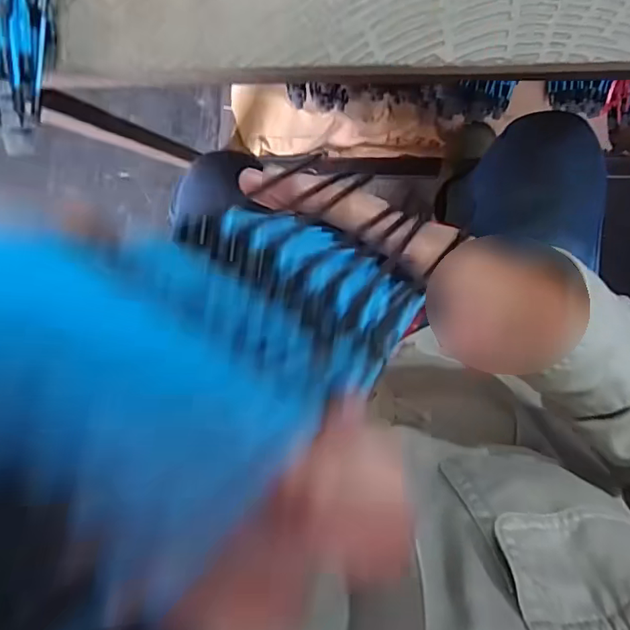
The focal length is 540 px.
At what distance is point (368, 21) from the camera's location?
28.9 centimetres

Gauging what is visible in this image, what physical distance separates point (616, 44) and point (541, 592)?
0.273 m

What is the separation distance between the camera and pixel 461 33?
28.2 centimetres

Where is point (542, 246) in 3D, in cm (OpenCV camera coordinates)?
(22.4, -6.9, 49.2)

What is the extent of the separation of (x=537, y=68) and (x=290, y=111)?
2.114ft

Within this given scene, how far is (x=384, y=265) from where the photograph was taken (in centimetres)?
22.0

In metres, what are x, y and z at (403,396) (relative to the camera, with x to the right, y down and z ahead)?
(0.067, 0.054, 0.394)

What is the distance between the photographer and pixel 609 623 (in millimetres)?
197

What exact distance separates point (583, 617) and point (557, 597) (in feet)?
0.034

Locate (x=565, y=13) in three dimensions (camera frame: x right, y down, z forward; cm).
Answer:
(14.6, -17.5, 26.9)

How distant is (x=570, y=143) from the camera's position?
1.544 ft

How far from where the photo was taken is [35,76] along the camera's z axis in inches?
12.14

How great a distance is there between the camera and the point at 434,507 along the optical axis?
266 millimetres

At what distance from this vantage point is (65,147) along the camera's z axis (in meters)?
1.085

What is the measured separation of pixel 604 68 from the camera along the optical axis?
27.4 cm

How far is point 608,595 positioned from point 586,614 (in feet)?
0.038
